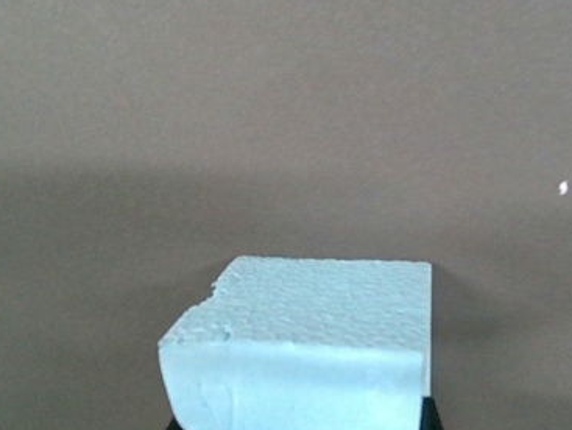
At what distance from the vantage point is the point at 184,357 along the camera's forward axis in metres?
0.13

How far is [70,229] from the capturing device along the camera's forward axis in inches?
7.88

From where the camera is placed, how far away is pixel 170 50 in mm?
179

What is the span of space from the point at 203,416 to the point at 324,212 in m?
0.07

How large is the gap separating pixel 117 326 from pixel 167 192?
5.1cm

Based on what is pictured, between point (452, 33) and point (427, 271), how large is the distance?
0.221 feet

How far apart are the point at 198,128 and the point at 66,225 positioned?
5.6 cm

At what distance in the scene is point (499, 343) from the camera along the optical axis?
0.591 ft

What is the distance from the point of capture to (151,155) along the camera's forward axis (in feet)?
0.62

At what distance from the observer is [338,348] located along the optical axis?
5.06 inches

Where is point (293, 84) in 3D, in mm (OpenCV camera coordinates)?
(2, -37, 174)

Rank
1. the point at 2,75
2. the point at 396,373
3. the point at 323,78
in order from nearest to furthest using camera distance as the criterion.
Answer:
1. the point at 396,373
2. the point at 323,78
3. the point at 2,75

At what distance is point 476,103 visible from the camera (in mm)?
164

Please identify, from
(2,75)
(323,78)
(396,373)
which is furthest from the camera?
(2,75)

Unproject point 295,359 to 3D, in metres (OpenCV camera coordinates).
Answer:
(0.002, 0.031, 0.130)

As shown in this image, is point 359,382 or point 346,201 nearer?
point 359,382

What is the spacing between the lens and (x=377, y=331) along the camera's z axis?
0.14m

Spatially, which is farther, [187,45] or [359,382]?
[187,45]

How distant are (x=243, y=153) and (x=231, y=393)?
7.5 cm

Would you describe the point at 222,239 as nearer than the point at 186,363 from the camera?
No

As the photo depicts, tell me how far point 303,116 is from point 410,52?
0.04m

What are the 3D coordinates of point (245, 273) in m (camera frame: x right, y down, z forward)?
(-0.012, 0.017, 0.179)

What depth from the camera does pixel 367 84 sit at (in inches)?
6.67
